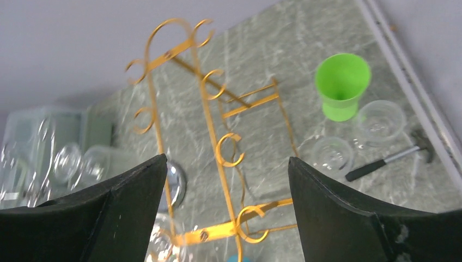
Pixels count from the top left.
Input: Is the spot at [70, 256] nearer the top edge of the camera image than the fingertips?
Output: no
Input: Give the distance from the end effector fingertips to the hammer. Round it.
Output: 44 centimetres
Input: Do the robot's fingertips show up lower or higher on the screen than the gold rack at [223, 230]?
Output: higher
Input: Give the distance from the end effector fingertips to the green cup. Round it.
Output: 35 centimetres
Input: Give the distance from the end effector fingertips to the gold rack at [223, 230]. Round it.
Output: 13 centimetres
